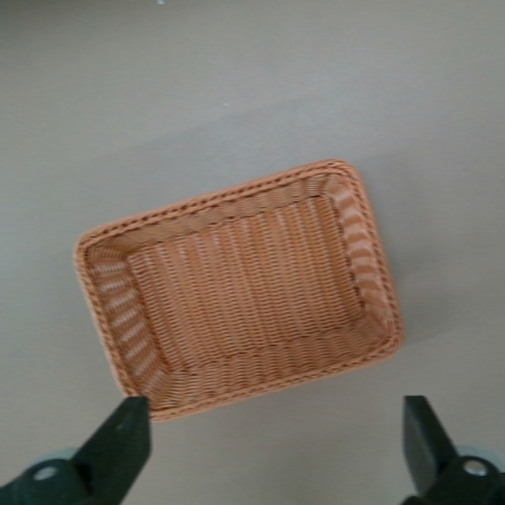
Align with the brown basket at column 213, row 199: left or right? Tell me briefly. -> Left, judging by the image.
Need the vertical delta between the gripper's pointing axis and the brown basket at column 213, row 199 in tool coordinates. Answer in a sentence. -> Move 82 millimeters up.
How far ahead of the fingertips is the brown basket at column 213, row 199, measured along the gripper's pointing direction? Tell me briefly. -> Roughly 330 millimeters.
